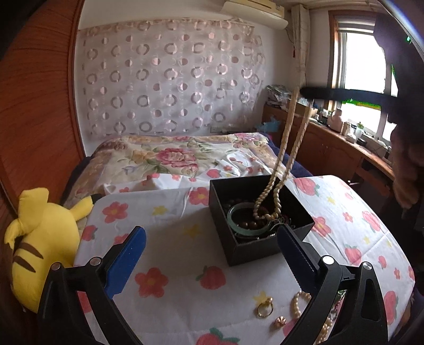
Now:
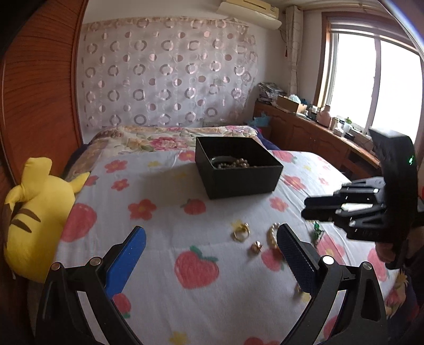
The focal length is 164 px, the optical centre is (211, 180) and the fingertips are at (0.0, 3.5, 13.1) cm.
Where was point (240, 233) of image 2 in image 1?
[264, 307]
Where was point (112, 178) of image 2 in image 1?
[112, 232]
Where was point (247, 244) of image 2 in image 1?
[270, 319]
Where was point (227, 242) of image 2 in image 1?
[249, 320]
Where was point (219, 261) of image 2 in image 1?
[241, 340]
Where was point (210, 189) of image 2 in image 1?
[230, 256]
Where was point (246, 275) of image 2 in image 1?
out of view
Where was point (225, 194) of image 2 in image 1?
[247, 259]
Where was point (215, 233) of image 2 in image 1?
[237, 311]
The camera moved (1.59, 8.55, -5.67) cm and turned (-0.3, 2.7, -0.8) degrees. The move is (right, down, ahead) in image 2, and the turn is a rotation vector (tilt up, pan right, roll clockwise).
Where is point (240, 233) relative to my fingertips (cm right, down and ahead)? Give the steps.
Same point in image 1: (264, 307)
Lens distortion: too large to triangulate
Depth by eye ≈ 20.9 cm
Right of the camera ≈ 3.9 cm
Down from the camera ≈ 7.0 cm
From the fingertips = (right, down, depth) - fingertips = (3.9, 7.0, 20.9) - (0.0, 3.5, 13.1) = (3.9, 3.5, 7.8) cm
Would closing now pinch that exact spot? no
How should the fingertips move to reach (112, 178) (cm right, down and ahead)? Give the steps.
Same point in image 1: (112, 232)
Lens distortion: too large to triangulate
Depth by eye ≈ 27.4 cm
Right of the camera ≈ -19.3 cm
Down from the camera ≈ -0.4 cm
From the fingertips = (right, down, depth) - fingertips = (-19.3, -0.4, 27.4) - (0.0, 3.5, 13.1) = (-19.3, -3.9, 14.3) cm
Would closing now pinch that exact spot? no
